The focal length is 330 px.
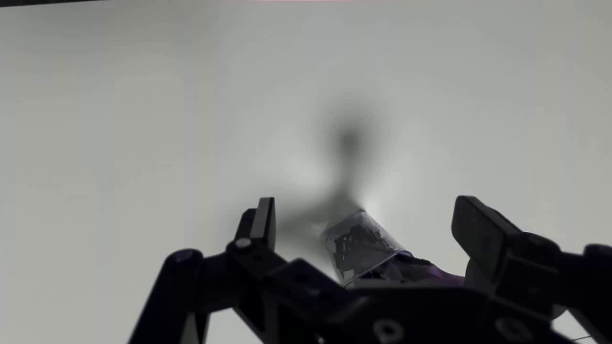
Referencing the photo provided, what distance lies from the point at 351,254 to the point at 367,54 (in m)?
0.31

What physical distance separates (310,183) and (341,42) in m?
0.23

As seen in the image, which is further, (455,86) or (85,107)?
(455,86)

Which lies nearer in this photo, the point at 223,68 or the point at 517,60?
the point at 223,68

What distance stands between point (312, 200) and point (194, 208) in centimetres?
19.3

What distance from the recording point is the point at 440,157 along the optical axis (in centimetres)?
57.0

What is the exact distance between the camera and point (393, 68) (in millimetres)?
522

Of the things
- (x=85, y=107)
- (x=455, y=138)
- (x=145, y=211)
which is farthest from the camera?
(x=455, y=138)

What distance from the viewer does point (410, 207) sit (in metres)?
0.58

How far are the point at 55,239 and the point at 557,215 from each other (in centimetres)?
88.8

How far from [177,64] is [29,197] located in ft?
0.97

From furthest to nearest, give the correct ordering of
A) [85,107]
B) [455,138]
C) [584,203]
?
[584,203], [455,138], [85,107]

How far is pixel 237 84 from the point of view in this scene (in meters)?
0.49

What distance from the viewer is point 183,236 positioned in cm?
53.6

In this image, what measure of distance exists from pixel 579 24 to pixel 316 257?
59.4 cm

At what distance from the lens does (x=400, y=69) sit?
0.52m

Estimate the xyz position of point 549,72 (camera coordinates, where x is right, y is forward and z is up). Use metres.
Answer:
(0.426, 0.562, 0.170)

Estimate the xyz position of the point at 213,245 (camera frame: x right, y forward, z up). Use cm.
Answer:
(-14.5, 54.6, -12.3)

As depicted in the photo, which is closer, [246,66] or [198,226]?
[246,66]

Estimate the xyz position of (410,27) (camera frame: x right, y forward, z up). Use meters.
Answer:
(0.172, 0.511, 0.225)

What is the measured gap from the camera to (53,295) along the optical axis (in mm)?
528

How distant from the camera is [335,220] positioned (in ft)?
1.86

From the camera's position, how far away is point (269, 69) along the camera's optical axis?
0.49 meters
